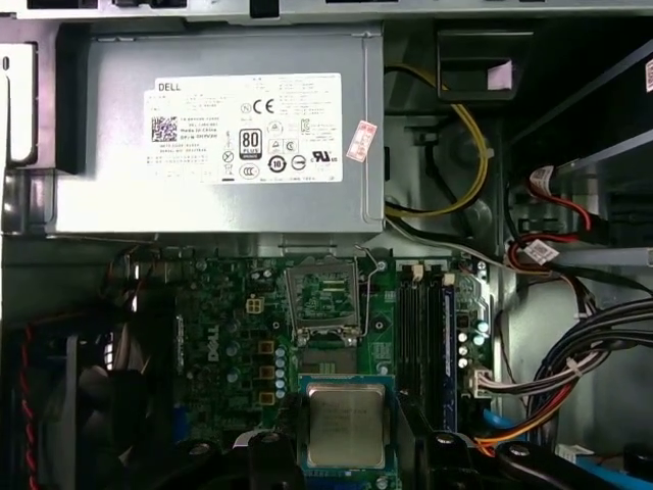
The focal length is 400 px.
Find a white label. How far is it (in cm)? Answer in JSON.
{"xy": [243, 128], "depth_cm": 15.6}
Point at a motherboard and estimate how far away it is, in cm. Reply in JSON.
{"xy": [309, 341], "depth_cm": 29.3}
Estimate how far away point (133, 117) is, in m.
0.158
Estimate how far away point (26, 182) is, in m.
0.152
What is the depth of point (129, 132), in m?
0.158
